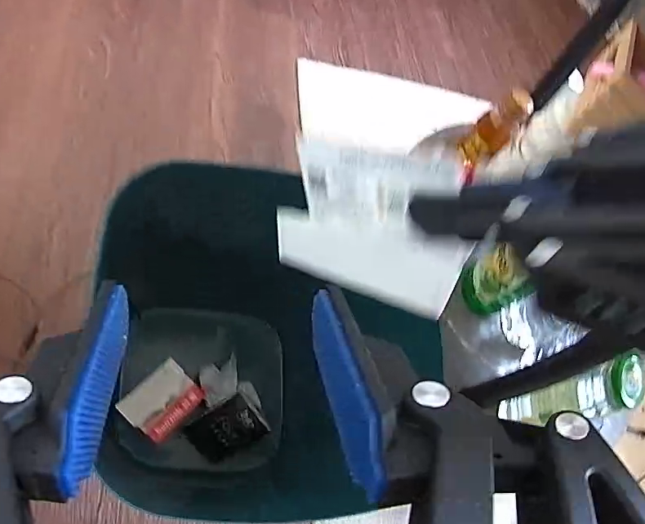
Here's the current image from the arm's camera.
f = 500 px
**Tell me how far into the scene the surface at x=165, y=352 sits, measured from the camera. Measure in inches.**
Roughly 20.7 inches from the viewpoint.

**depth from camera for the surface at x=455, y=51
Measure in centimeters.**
94.3 centimeters or so.

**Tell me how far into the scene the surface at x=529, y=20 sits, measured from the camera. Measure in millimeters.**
I'd say 1144 millimeters.

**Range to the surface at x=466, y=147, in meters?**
0.599 meters from the camera.

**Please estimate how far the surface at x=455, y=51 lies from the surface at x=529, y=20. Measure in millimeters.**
About 398 millimeters.

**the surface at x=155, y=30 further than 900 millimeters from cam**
no

